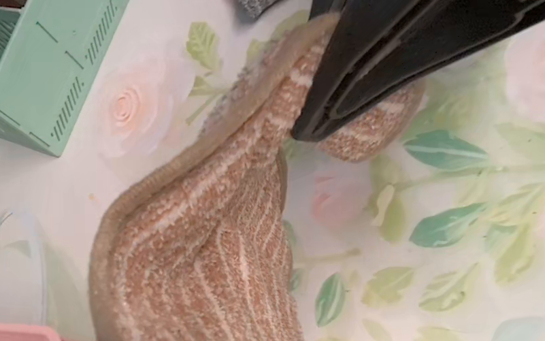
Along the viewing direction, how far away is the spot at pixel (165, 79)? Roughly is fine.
~44 cm.

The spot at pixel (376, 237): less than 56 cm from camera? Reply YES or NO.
YES.

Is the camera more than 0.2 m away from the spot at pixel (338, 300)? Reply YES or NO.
YES.

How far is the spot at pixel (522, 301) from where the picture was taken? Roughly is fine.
~28 cm.

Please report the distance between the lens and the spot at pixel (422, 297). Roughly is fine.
~30 cm.

